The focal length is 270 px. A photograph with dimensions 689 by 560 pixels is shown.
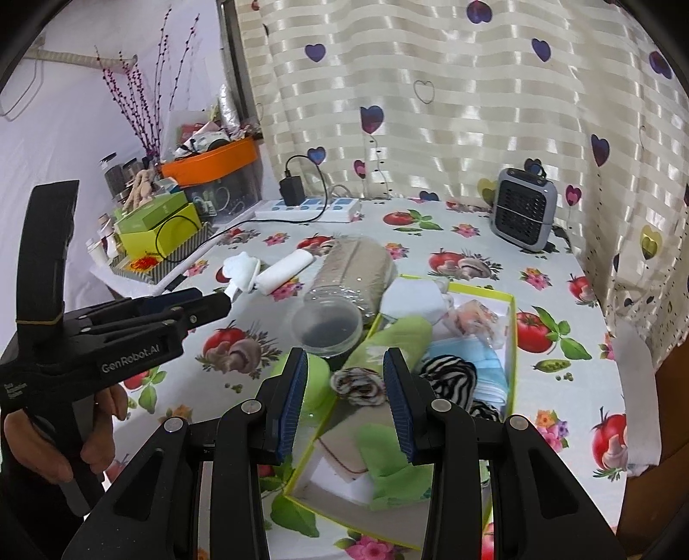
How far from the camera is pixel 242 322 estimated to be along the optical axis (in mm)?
353

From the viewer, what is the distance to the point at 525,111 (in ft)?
1.100

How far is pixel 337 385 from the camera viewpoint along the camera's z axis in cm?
20.6

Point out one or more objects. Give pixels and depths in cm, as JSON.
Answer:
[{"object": "loose green cloth", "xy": [389, 456], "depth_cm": 15.8}, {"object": "black-and-white striped roll", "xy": [449, 377], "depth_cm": 19.4}, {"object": "green rolled towel", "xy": [395, 334], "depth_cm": 24.2}, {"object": "white folded cloth", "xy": [413, 301], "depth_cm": 26.7}]

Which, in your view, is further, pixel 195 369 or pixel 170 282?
pixel 170 282

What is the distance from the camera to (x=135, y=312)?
157 mm

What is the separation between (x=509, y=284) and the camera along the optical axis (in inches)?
13.06

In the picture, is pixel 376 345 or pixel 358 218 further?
pixel 358 218

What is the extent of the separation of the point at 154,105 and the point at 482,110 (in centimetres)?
100.8

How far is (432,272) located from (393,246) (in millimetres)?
96

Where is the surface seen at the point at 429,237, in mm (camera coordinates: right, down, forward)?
(157, -95, 459)

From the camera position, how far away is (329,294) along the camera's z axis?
281 millimetres

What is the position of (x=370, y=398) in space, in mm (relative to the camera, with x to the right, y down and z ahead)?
(21, 82, 186)

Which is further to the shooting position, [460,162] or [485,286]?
[460,162]

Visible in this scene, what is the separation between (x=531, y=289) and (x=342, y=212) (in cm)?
38.6

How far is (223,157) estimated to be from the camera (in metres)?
0.558

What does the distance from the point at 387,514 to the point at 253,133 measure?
805mm

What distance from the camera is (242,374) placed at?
28.4cm
